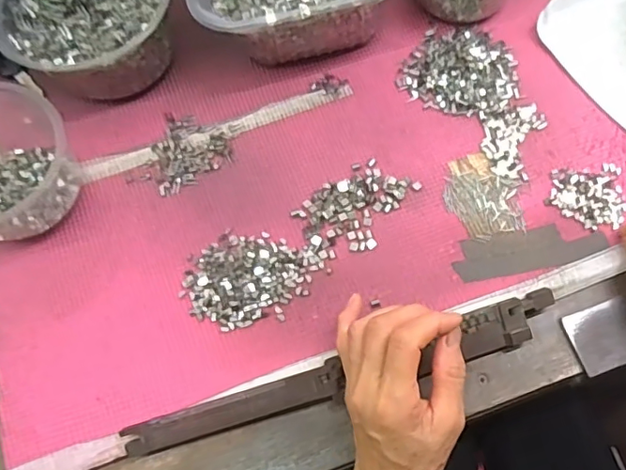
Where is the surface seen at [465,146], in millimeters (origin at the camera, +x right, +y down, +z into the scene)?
(129, -74, 453)

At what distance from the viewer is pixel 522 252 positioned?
1.341ft

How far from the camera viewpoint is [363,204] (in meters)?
0.444

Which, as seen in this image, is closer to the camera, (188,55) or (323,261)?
(323,261)

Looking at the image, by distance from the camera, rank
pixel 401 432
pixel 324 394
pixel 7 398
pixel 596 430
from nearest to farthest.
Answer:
pixel 401 432 → pixel 324 394 → pixel 7 398 → pixel 596 430

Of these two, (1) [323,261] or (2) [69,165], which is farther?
(2) [69,165]

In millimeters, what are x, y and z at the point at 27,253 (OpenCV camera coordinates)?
(-206, 17, 467)

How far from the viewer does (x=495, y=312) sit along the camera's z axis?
381 millimetres

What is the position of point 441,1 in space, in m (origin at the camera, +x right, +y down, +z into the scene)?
(0.113, -0.199, 0.479)

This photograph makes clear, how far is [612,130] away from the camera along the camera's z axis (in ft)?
1.434

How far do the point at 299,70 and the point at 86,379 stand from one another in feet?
0.983

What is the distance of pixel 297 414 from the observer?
1.305 feet

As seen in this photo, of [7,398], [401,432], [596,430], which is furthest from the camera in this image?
[596,430]

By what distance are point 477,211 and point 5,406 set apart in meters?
0.369

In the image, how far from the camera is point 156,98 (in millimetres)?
523

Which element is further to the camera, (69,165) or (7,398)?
(69,165)

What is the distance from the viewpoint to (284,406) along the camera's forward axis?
384 mm

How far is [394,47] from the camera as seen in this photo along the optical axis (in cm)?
50.6

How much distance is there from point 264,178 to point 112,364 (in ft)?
0.591

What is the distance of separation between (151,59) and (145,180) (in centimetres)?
9.8

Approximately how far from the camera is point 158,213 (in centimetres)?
47.4

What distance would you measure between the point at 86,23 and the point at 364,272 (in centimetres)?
31.4

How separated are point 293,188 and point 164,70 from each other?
0.158 m
